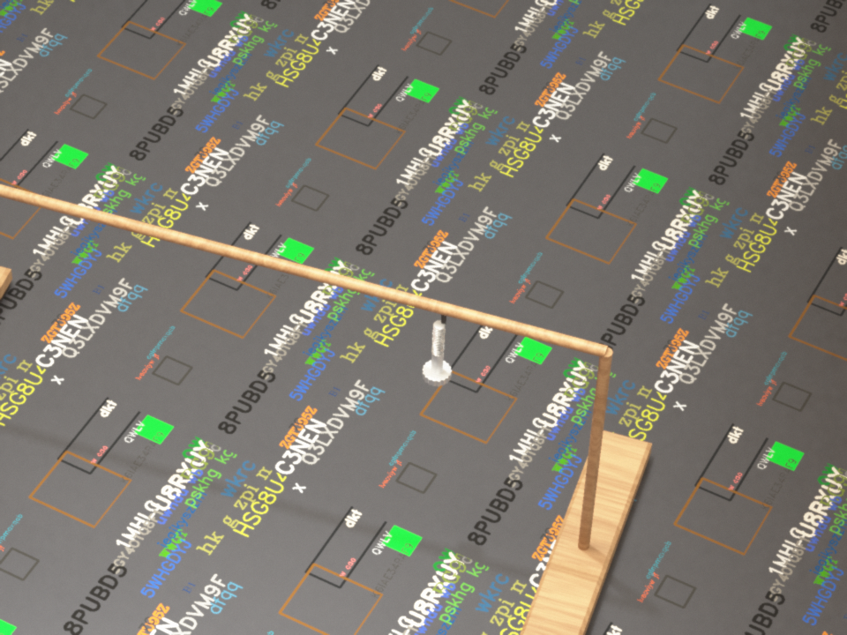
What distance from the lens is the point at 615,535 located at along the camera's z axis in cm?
149.5

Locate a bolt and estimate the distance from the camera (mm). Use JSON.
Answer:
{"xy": [437, 366], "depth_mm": 1415}

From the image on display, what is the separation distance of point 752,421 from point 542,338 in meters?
0.227

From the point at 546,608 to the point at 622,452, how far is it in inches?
4.40

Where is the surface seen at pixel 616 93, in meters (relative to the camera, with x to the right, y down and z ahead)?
(0.116, -0.135, 1.733)

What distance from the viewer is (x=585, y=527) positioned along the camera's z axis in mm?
1472

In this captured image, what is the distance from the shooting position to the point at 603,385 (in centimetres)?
138.9

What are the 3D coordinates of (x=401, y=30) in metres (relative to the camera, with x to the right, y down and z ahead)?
(-0.013, -0.176, 1.764)

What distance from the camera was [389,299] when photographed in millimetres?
1394

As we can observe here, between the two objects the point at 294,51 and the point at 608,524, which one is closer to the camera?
the point at 608,524

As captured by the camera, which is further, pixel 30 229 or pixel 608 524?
pixel 30 229

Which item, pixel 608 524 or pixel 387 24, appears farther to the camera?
pixel 387 24

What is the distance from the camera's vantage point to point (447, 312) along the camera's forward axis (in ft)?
4.552

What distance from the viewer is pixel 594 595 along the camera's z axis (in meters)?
1.469

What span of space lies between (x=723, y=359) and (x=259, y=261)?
1.027ft

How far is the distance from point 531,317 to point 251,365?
160mm

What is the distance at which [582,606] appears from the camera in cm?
146.3

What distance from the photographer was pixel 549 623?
145.5cm
